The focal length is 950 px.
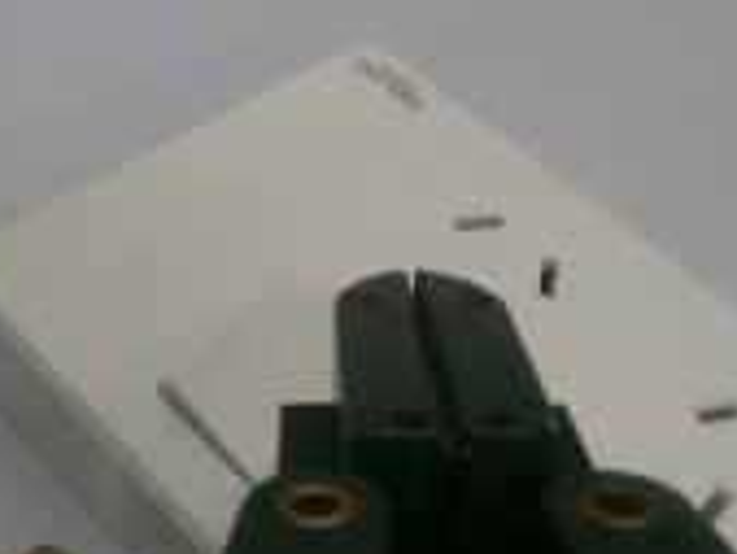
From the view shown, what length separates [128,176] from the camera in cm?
13.8

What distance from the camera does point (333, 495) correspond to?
2.85 inches

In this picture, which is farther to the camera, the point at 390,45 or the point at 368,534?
the point at 390,45

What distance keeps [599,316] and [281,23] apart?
0.351 feet

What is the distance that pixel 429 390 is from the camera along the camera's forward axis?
0.277 feet

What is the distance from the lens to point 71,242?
5.04 inches

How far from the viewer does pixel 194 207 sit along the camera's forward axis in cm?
13.7

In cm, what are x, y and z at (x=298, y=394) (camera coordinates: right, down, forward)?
(-0.9, 1.5, 12.0)

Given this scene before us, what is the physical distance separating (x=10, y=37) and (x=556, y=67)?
11.9 cm

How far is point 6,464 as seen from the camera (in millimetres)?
131

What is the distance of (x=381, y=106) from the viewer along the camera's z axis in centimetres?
16.0

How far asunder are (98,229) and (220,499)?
44 mm

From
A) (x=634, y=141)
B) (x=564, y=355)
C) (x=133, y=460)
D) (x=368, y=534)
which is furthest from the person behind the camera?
(x=634, y=141)

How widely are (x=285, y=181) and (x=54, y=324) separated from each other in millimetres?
43

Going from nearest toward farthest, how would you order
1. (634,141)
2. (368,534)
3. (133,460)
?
1. (368,534)
2. (133,460)
3. (634,141)

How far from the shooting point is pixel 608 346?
5.36 inches

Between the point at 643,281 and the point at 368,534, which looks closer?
the point at 368,534

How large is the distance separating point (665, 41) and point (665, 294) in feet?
0.368

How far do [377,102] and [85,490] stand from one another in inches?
3.11

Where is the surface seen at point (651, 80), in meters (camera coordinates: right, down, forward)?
(0.065, -0.045, 0.224)

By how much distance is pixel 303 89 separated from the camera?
15.9cm

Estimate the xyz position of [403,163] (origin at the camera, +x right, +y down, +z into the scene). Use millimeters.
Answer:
(5, -18, 152)
